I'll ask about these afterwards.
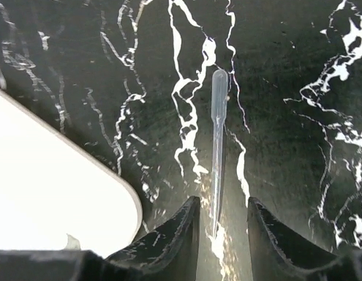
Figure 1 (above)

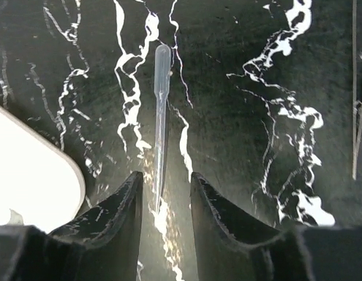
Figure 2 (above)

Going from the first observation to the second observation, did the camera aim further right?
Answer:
Yes.
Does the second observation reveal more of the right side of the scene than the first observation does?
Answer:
Yes.
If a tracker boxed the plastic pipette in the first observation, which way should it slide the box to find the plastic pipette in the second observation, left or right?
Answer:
Left.
